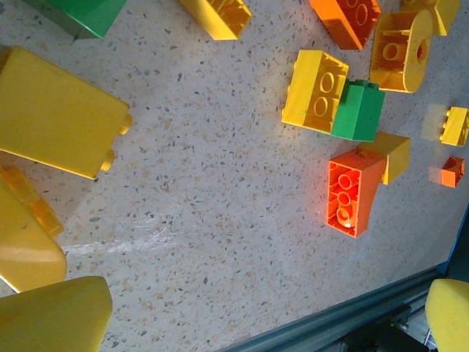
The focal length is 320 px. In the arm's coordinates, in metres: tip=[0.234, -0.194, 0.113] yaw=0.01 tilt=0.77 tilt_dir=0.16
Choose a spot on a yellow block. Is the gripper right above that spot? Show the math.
Yellow block: pixel (59, 122)
Going straight down, the gripper lands at: (128, 190)
Error right in the image: about -0.029 m
Error up in the image: about 0.044 m
Image right, in the arm's axes = (cos(yaw), sin(yaw)) = (cos(0.01), sin(0.01)) = (1.000, 0.010)
Image up, in the arm's axes = (-sin(yaw), cos(yaw)) = (-0.010, 1.000)
Move = error right * image right + error up * image up = -0.029 * (1.000, 0.010) + 0.044 * (-0.010, 1.000) = (-0.029, 0.044) m
New position = tip + move = (0.234, -0.194) + (-0.029, 0.044) = (0.205, -0.150) m
Length of the move = sqrt((-0.029)^2 + 0.044^2) = 0.053 m
Lined up (within 0.02 m)? 0.053 >= 0.02, so no
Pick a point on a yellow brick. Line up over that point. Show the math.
Yellow brick: pixel (318, 76)
Going straight down, the gripper lands at: (128, 190)
Error right in the image: about 0.118 m
Error up in the image: about 0.051 m
Image right, in the arm's axes = (cos(yaw), sin(yaw)) = (cos(0.01), sin(0.01)) = (1.000, 0.010)
Image up, in the arm's axes = (-sin(yaw), cos(yaw)) = (-0.010, 1.000)
Move = error right * image right + error up * image up = 0.118 * (1.000, 0.010) + 0.051 * (-0.010, 1.000) = (0.117, 0.052) m
New position = tip + move = (0.234, -0.194) + (0.117, 0.052) = (0.351, -0.142) m
Length of the move = sqrt(0.117^2 + 0.052^2) = 0.128 m
Lined up already (within 0.02 m)? 0.128 >= 0.02, so no
